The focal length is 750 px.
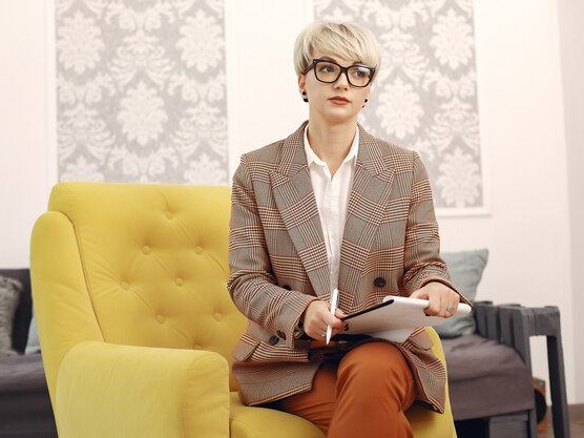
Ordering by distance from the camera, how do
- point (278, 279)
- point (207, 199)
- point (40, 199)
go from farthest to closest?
point (40, 199), point (207, 199), point (278, 279)

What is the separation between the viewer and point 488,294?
11.8 feet

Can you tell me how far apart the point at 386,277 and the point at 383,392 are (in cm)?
36

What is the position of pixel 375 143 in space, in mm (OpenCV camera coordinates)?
(203, -184, 1821)

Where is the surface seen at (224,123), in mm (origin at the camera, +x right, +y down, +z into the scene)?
(-313, -442, 3465)

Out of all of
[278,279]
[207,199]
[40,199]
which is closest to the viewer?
[278,279]

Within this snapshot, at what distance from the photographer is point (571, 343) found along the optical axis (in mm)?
3640

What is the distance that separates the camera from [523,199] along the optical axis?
3.66 metres

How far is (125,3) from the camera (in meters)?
3.43

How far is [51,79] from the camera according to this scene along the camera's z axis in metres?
3.35

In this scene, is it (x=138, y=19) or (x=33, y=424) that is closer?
(x=33, y=424)

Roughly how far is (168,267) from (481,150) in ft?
6.80

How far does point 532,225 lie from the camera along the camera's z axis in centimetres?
366

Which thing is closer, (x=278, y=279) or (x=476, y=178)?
(x=278, y=279)

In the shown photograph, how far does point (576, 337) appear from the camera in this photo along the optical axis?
364 centimetres

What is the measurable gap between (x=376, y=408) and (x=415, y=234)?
1.57ft

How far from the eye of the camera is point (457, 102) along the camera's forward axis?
143 inches

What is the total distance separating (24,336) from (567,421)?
2.08m

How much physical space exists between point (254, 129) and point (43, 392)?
1.55 metres

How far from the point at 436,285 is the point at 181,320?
783mm

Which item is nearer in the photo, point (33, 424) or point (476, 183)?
point (33, 424)

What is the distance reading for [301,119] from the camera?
3514mm

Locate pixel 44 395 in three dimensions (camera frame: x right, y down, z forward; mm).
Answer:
(-815, 582, 2468)
